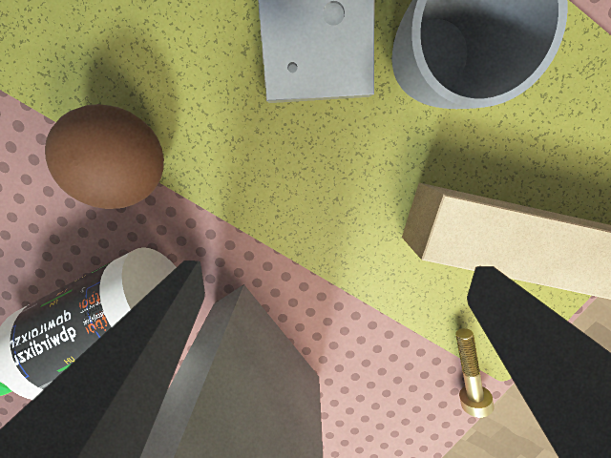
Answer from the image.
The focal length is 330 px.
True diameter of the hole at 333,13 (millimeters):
11
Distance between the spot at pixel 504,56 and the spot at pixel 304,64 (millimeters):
102
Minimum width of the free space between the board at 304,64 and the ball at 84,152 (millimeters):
66
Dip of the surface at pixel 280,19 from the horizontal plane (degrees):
0
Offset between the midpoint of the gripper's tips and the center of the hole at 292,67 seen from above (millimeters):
81
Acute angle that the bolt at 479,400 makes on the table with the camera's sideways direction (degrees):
74
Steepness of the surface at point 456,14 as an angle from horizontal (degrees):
76
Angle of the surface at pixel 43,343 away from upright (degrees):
69
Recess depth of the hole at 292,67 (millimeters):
6
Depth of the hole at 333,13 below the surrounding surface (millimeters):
3
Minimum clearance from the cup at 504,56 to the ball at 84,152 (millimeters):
135
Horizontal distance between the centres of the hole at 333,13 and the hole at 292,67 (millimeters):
34
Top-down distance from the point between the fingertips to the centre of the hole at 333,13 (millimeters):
105
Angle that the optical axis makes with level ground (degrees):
73
